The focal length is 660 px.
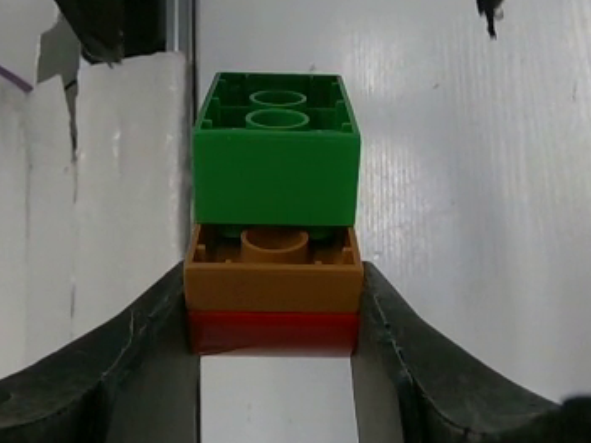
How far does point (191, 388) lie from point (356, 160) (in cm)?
5.4

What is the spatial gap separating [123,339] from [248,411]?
12.95 inches

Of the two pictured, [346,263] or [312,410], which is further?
[312,410]

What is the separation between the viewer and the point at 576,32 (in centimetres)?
37.1

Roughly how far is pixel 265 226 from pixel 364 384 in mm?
40

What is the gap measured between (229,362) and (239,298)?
311 mm

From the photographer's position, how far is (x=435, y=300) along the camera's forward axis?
14.93 inches

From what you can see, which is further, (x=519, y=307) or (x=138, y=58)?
(x=138, y=58)

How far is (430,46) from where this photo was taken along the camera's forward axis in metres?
0.403

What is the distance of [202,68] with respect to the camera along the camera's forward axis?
463 millimetres

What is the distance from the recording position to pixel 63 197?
49.5cm

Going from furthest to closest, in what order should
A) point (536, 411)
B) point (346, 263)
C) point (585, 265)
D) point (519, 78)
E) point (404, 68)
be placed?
point (404, 68), point (519, 78), point (585, 265), point (346, 263), point (536, 411)

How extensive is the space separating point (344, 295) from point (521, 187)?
10.91 inches

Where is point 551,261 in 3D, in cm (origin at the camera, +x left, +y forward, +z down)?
(-13.9, 35.8, 2.2)

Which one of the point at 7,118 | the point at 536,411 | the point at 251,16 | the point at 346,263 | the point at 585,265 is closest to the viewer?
the point at 536,411

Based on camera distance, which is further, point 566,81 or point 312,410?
point 312,410

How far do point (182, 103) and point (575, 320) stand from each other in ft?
0.939

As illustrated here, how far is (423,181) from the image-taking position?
1.286ft

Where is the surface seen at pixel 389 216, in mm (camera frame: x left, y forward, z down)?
(-56, 396, -3)

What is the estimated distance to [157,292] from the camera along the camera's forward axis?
12.3 cm

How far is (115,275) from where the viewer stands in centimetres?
45.9

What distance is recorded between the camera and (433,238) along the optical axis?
0.384 metres

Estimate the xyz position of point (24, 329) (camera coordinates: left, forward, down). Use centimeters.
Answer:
(20.2, 49.6, 8.0)
